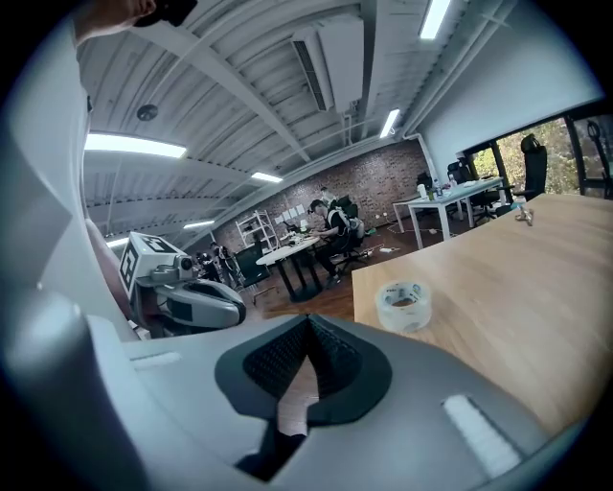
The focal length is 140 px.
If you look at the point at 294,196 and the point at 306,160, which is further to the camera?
the point at 294,196

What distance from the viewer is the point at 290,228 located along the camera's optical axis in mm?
3700

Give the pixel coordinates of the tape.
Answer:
[404, 305]

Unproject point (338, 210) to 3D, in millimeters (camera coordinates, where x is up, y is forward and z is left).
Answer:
(461, 1942, -415)

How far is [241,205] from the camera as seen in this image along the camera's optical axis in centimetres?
461.4

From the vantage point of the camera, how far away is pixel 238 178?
3.48m

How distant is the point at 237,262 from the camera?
8.374 feet

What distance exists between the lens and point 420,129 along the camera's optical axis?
2674 millimetres

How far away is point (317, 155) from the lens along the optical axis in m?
3.87

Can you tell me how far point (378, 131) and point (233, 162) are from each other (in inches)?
155.00

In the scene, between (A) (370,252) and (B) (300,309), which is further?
(A) (370,252)

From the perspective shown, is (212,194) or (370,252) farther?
(212,194)

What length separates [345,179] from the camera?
13.079 ft

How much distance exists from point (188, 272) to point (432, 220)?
403.4cm

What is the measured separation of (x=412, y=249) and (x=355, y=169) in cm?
293.3

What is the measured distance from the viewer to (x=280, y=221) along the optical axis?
15.275ft

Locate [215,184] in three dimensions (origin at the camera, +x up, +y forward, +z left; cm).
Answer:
(160.6, 336.4, 252.8)

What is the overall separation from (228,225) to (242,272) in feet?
9.62
